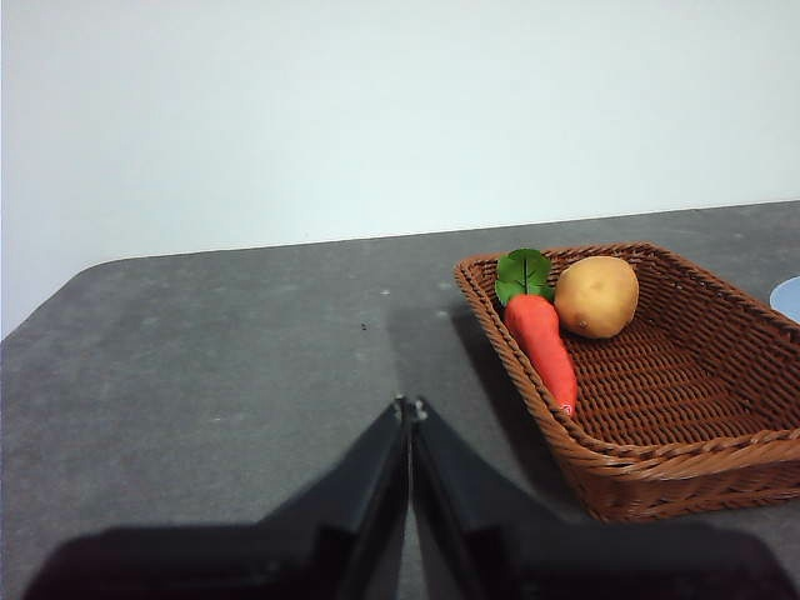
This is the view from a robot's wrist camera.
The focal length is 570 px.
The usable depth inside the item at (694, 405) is 5 centimeters.
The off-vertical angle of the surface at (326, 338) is 90 degrees.
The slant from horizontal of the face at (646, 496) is 71 degrees.
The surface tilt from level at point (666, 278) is 67 degrees.
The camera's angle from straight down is 66 degrees.
